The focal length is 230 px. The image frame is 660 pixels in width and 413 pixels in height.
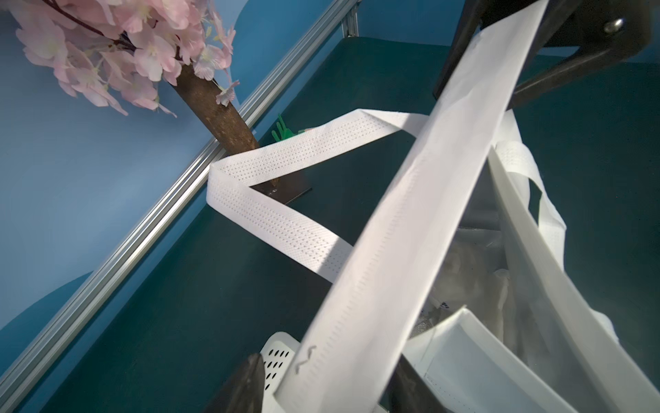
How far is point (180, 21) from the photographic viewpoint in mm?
188

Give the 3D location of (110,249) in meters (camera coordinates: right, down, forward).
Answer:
(-0.368, 0.042, 0.392)

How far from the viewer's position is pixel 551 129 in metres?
0.382

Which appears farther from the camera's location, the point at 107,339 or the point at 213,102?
the point at 107,339

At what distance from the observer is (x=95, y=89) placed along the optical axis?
190 mm

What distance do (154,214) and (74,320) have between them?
0.186m

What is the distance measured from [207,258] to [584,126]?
673 millimetres

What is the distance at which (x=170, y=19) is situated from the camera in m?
0.180

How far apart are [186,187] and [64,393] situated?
376mm

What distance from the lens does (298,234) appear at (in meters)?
0.129

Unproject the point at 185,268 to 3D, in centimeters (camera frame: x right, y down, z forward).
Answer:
(-26.3, 8.1, 43.1)

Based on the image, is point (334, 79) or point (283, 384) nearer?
point (283, 384)

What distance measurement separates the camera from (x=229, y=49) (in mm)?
248

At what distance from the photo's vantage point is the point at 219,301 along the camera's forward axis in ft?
1.277

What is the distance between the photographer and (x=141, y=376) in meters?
0.366

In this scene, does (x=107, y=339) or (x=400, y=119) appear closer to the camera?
(x=400, y=119)

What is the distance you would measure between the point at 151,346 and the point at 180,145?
0.325 meters
